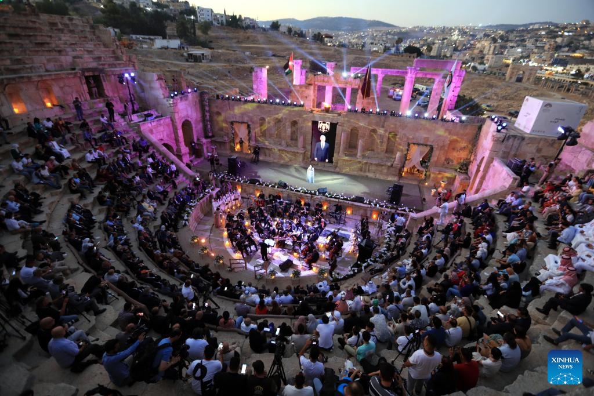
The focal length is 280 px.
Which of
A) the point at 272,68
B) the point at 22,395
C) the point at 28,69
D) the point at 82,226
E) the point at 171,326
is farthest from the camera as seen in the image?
the point at 272,68

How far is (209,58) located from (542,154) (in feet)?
167

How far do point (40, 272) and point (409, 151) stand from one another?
881 inches

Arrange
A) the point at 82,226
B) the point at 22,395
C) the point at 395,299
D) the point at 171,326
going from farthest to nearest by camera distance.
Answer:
the point at 82,226 > the point at 395,299 > the point at 171,326 > the point at 22,395

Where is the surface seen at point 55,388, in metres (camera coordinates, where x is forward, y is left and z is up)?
(4.98, 4.30, -3.39)

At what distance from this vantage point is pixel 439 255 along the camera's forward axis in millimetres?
10641

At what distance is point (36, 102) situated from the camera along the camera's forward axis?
1777 cm

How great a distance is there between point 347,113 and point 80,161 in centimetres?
1783

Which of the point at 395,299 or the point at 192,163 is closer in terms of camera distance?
the point at 395,299

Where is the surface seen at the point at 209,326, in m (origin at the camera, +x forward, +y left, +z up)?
(7.43, 2.32, -3.42)

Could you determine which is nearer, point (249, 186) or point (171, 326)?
point (171, 326)

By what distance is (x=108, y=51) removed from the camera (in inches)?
912

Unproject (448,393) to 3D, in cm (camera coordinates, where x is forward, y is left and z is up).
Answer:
(500, -271, -350)

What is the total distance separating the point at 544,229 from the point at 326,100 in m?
17.7

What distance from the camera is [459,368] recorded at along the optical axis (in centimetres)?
512

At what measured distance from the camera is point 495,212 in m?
13.0

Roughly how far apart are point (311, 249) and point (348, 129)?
1238 cm

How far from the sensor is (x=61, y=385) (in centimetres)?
504

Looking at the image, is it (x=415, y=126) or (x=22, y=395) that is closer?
(x=22, y=395)

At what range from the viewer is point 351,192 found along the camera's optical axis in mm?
20672

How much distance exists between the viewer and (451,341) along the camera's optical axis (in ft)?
20.5

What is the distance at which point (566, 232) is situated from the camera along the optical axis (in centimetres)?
898

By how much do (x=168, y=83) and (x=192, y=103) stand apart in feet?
33.5
